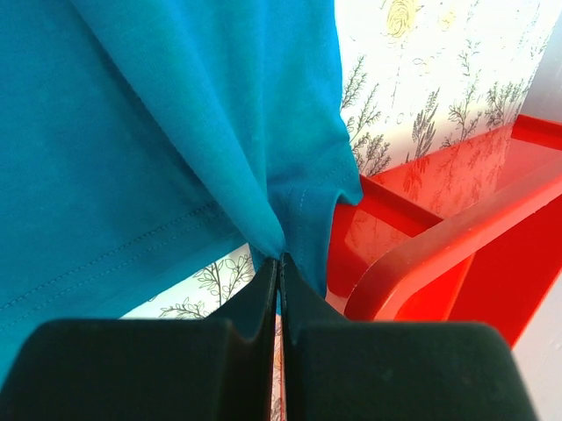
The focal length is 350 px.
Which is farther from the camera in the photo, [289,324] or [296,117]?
[296,117]

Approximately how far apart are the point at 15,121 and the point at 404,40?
16.6 cm

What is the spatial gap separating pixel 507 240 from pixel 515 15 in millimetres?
213

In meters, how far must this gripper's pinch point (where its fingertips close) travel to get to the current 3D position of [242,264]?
0.036

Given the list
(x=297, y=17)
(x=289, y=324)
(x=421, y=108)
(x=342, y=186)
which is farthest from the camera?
(x=421, y=108)

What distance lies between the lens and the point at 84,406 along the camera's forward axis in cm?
2.9

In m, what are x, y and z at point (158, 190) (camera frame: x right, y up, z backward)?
(-0.046, 0.009, -0.128)

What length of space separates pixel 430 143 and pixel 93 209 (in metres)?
0.203

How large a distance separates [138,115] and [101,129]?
0.012 metres

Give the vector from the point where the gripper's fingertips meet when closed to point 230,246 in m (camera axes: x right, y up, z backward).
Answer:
(-0.022, 0.005, -0.008)

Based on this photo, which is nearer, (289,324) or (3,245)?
(289,324)

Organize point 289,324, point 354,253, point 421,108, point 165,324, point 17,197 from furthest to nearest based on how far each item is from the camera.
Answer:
point 421,108
point 354,253
point 17,197
point 289,324
point 165,324

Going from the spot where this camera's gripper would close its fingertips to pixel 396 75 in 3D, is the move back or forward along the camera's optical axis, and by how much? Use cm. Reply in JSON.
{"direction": "forward", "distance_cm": 3.0}

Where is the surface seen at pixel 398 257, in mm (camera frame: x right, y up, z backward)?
(40, -15, -119)

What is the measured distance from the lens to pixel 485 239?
14.0 centimetres

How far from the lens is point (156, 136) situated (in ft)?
0.389

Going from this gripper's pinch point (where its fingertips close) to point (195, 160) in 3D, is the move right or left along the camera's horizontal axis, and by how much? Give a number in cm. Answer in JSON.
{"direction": "left", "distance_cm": 2.8}

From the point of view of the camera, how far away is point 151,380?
30mm

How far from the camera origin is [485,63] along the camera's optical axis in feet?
0.731

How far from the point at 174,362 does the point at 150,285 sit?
12.1 centimetres

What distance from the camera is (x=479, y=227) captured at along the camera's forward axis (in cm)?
13.3

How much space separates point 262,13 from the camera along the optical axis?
11.7 centimetres

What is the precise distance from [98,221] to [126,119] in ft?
0.124

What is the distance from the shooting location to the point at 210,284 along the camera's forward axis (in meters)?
0.172

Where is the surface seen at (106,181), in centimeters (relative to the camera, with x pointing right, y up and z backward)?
(-5.9, 1.1, -11.6)

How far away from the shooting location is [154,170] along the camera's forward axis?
12.4cm

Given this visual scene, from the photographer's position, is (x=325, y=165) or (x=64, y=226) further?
(x=325, y=165)
